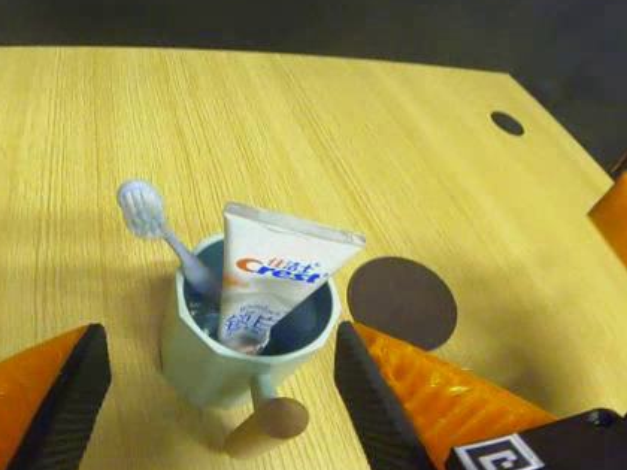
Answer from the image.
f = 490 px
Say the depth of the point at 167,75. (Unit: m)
0.497 meters

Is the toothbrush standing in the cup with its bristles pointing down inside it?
No, its bristles stick out the top.

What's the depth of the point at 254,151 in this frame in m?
0.459 meters

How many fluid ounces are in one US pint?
16 fluid ounces

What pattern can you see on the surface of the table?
The table has a pattern of fine wood-grain lines.

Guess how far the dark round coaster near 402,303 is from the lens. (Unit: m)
0.386 meters

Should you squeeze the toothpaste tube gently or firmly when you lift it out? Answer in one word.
Gently

